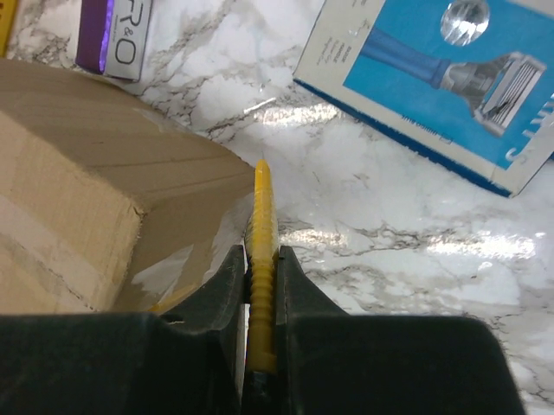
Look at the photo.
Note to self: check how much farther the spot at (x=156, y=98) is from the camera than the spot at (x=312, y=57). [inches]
4.1 inches

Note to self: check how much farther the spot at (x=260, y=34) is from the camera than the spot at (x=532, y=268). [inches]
1.7 inches

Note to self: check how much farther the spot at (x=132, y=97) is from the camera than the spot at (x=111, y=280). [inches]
6.7 inches

